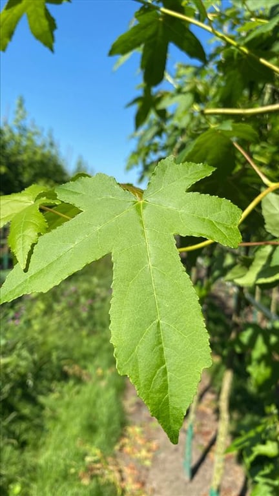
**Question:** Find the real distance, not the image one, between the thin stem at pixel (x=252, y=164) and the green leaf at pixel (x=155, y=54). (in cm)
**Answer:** 14.0 cm

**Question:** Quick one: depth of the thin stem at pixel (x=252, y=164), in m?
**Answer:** 0.350 m

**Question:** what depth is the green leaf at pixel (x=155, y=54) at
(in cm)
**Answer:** 42.1 cm

